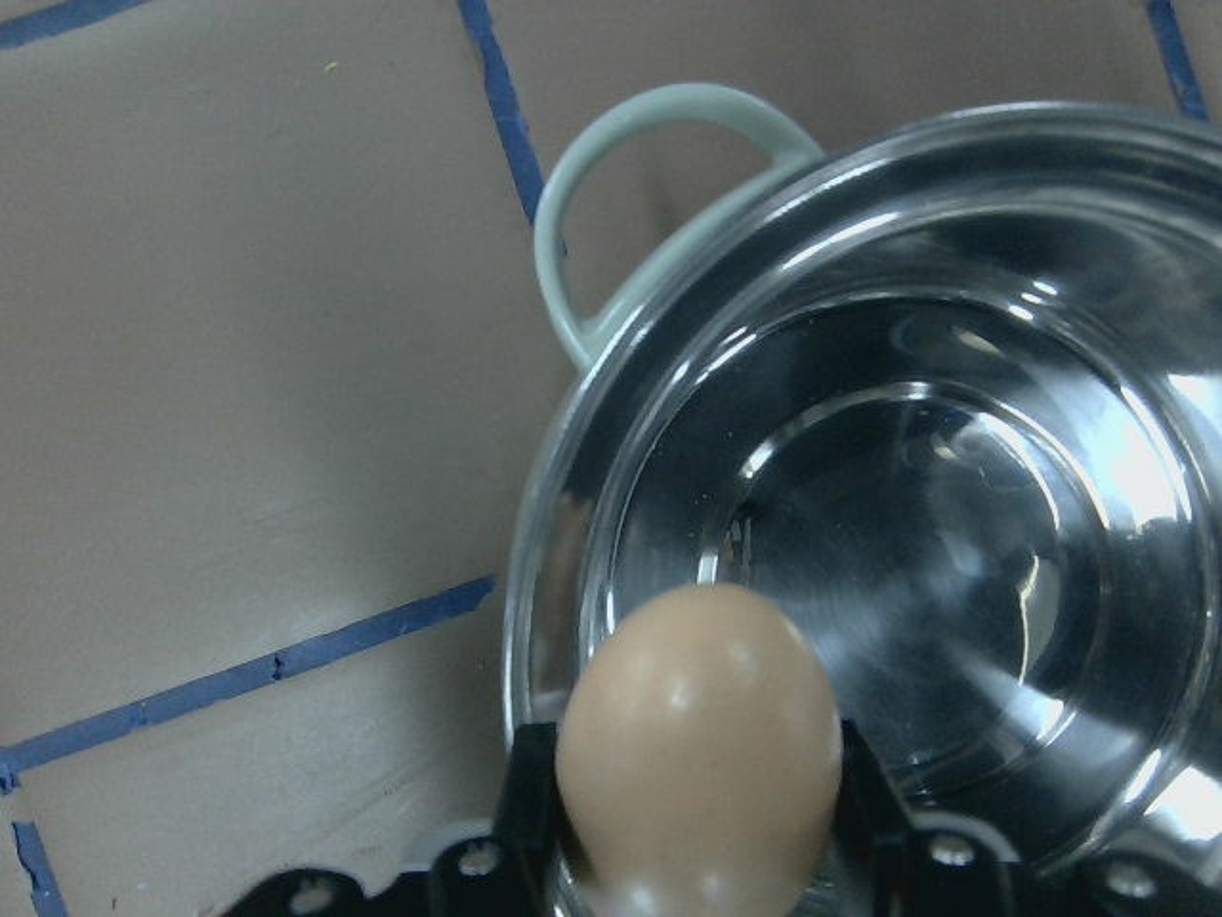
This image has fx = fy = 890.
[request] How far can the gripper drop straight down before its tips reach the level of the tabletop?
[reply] Approximately 6.2 inches
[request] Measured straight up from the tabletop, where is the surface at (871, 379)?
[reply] Approximately 2.0 inches
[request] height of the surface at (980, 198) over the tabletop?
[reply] Approximately 4.8 inches
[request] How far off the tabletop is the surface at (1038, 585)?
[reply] Approximately 1.6 inches
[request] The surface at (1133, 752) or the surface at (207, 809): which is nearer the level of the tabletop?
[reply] The surface at (207, 809)
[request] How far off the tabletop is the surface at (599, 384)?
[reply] Approximately 5.4 inches
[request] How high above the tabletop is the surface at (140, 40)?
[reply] Approximately 0.0 inches
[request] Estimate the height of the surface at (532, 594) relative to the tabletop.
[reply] Approximately 5.2 inches
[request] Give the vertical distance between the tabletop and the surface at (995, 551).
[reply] Approximately 1.6 inches
